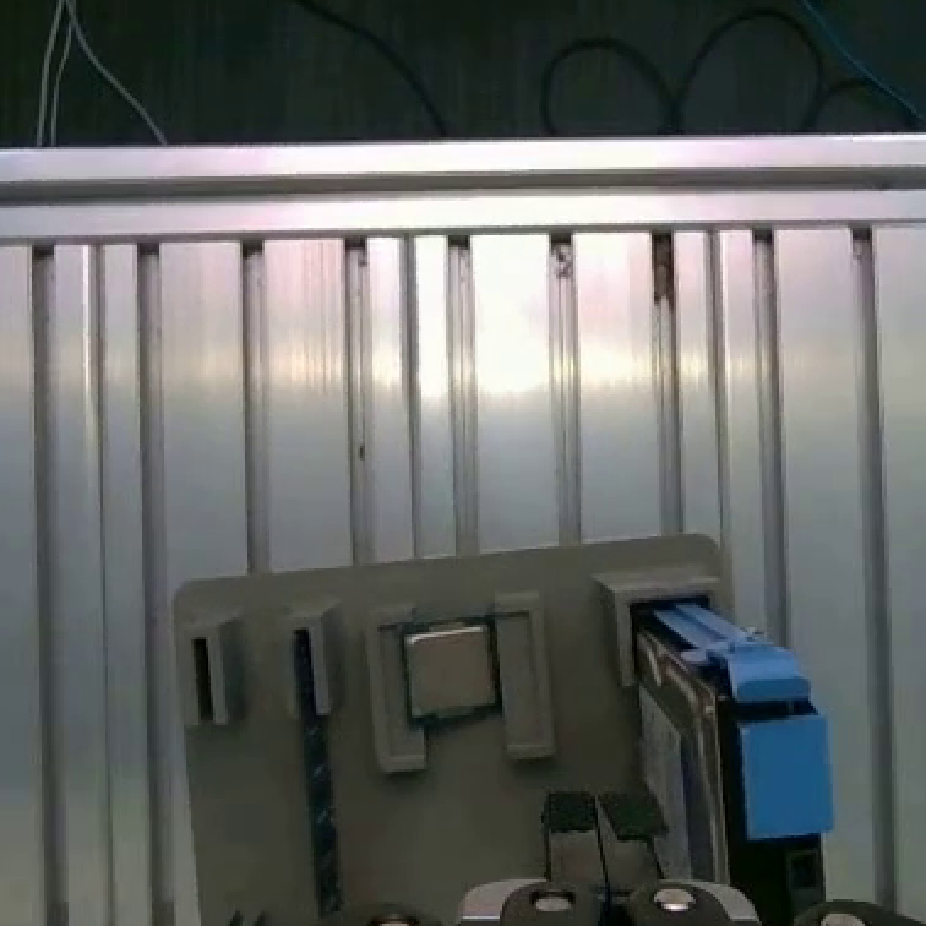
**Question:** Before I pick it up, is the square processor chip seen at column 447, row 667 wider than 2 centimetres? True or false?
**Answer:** true

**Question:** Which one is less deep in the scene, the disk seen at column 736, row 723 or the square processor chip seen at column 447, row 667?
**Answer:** the disk

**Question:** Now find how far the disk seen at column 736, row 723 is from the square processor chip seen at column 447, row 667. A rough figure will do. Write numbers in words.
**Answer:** sixteen centimetres

